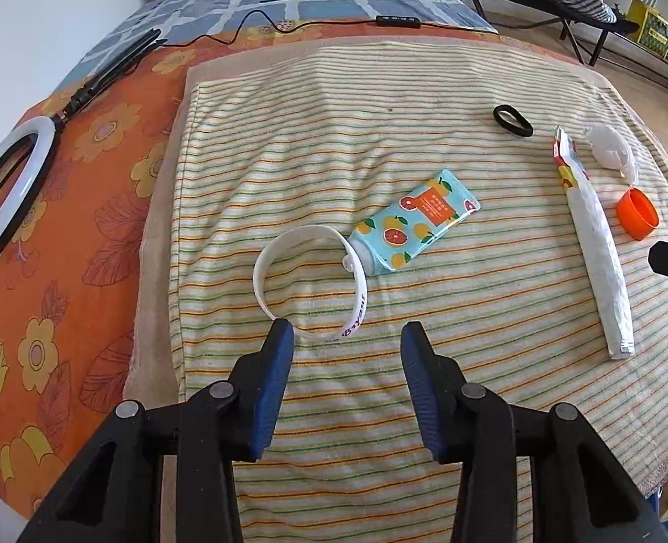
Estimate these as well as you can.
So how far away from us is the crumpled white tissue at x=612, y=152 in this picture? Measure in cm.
20.3 centimeters
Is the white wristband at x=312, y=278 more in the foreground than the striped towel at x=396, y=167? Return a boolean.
true
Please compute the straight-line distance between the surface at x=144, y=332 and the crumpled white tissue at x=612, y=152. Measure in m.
0.404 meters
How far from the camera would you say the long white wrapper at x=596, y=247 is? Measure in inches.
6.9 inches
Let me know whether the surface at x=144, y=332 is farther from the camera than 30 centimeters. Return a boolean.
false
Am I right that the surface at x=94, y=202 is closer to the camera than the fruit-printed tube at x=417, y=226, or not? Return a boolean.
false
